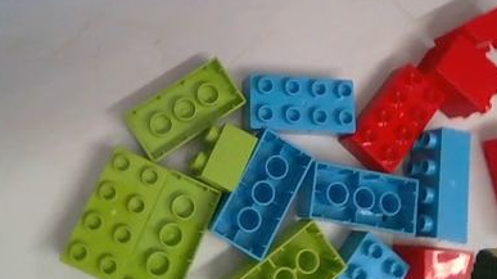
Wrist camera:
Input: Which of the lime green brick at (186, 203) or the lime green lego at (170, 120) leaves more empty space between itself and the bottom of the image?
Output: the lime green lego
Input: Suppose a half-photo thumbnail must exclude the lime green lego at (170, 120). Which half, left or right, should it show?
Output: right
